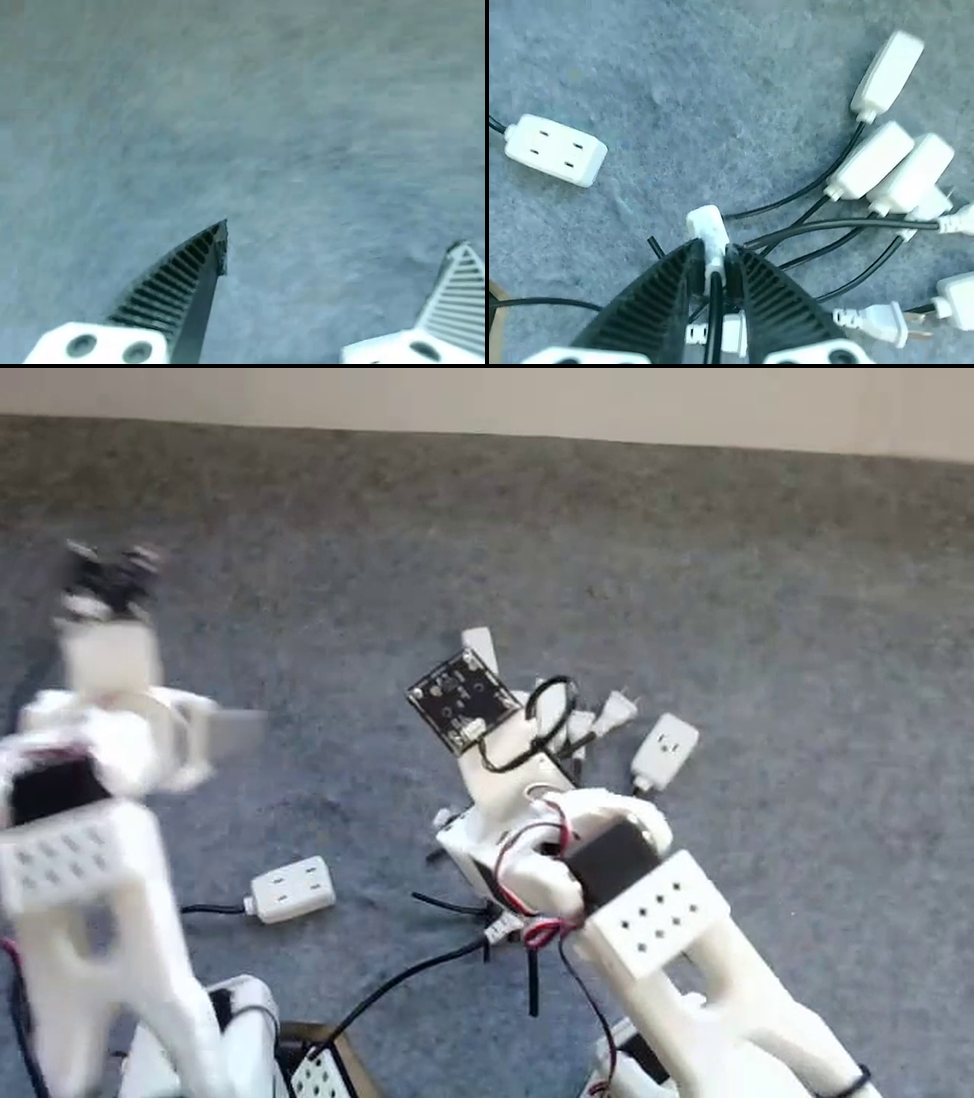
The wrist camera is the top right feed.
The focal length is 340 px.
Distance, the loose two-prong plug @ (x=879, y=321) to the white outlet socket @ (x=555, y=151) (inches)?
8.2 inches.

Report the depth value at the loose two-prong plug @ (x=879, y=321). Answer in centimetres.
19.0 centimetres.

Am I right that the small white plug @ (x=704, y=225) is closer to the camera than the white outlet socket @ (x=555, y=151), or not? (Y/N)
Y.

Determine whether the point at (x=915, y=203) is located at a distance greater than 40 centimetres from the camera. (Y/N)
N.

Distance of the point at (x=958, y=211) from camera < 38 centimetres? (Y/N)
Y.

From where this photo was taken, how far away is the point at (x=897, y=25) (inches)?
9.9 inches.

